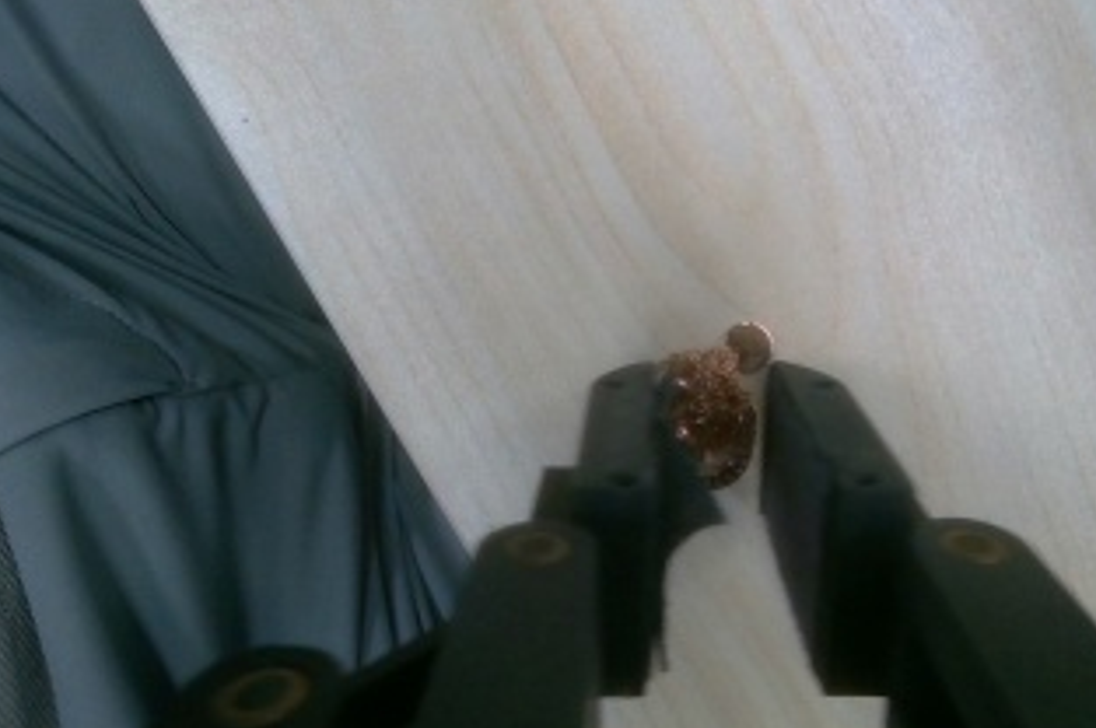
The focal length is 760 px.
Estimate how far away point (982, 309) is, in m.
0.106
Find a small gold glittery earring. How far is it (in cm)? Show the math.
Pixel: (709, 407)
Opposite edges: (671, 393), (753, 410)
Size in pixels = sqrt((753 - 671)^2 + (410 - 393)^2) = 84 px
Actual size ≈ 1.0 cm
Distance = focal length * actual size / size in pixels = 760 * 1.0 / 84 = 9.0 cm
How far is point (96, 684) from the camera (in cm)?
14.9
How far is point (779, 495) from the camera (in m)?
0.088
